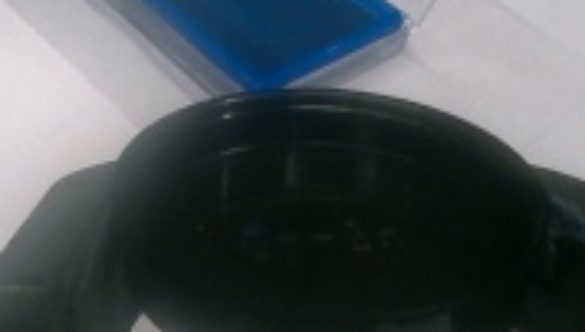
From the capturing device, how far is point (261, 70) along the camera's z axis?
0.840ft

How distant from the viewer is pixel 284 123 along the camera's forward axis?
96mm

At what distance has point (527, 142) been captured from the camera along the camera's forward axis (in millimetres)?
279

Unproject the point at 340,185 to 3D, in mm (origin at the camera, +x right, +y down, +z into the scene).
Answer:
(6, 3, 92)

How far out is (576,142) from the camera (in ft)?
0.937

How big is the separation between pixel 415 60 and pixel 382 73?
0.063ft

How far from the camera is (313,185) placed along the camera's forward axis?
3.62 inches

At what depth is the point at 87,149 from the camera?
0.233 meters

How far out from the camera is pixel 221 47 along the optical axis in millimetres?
260

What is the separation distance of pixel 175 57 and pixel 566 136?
0.156 meters

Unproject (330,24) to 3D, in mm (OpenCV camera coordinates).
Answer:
(14, -55, 282)

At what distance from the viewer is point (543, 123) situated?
0.290 m

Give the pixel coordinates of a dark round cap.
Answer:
(320, 235)
